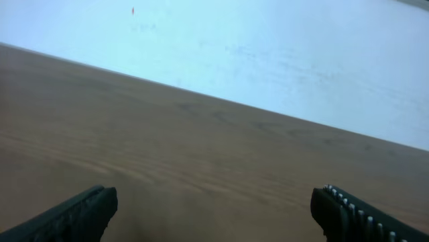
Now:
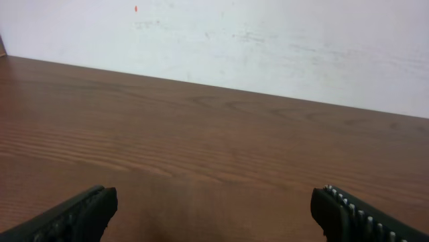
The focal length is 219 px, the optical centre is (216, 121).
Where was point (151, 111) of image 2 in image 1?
[139, 114]
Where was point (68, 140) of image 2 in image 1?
[50, 137]
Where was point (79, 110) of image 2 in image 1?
[64, 106]
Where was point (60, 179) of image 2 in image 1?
[39, 178]
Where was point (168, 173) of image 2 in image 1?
[151, 178]
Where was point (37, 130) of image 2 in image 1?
[17, 124]
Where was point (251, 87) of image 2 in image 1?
[238, 99]
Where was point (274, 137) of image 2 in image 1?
[257, 150]
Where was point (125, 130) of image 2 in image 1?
[110, 132]
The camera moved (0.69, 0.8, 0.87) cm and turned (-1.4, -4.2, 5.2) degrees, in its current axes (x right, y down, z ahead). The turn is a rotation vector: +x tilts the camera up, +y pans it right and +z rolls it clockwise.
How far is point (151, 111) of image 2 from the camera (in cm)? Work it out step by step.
Same point in image 1: (139, 114)
Lens distortion: small
Without the rotation = (139, 114) rotated by (1.4, 4.2, -5.2) degrees = (156, 115)
Parallax in x = 156 - 151 = 5 px, too small to triangulate
Depth by eye: about 46.0 cm
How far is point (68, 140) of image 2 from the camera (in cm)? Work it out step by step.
Same point in image 1: (50, 137)
Lens distortion: small
Without the rotation = (50, 137) rotated by (1.4, 4.2, -5.2) degrees = (76, 144)
Parallax in x = 76 - 68 = 8 px, too small to triangulate
Depth by eye: about 34.7 cm
